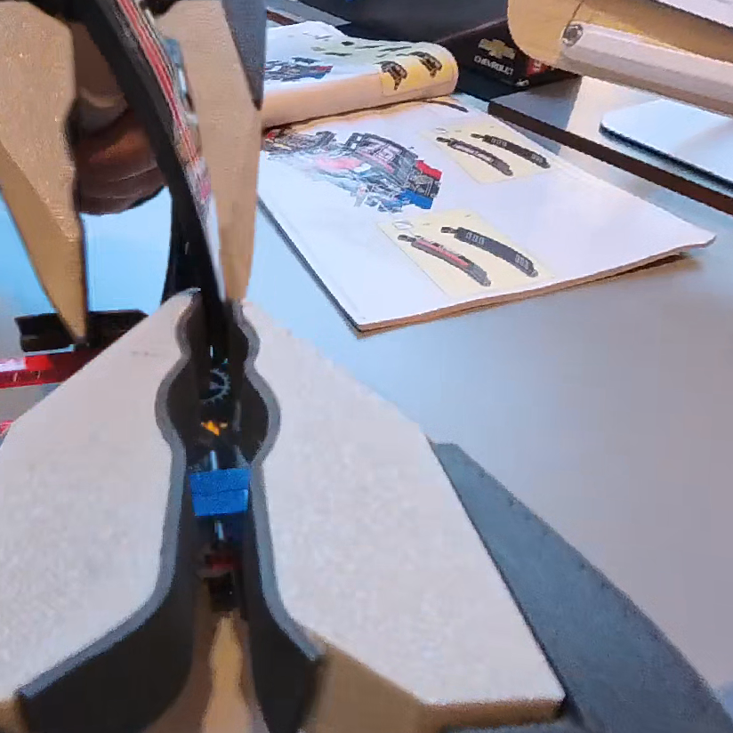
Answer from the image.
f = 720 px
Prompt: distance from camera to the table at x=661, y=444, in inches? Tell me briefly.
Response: 11 inches or so.

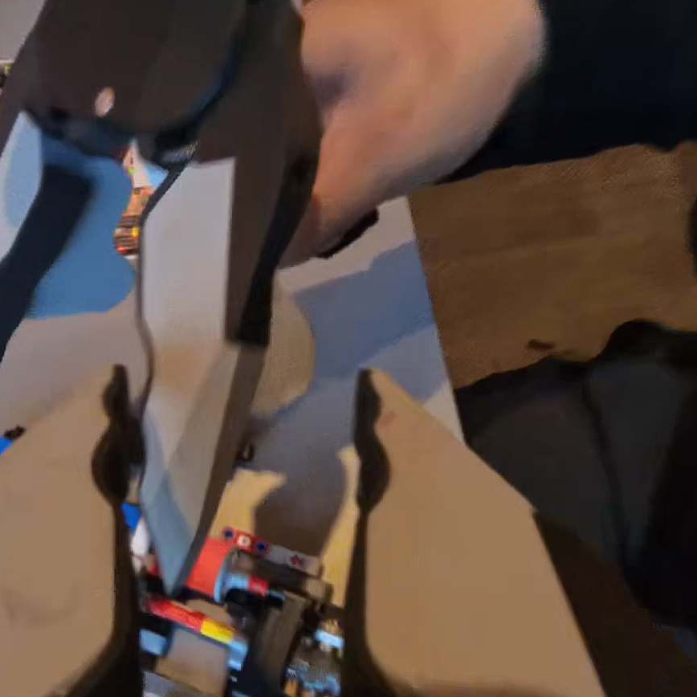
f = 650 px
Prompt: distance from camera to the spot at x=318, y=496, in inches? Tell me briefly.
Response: 12 inches or so.

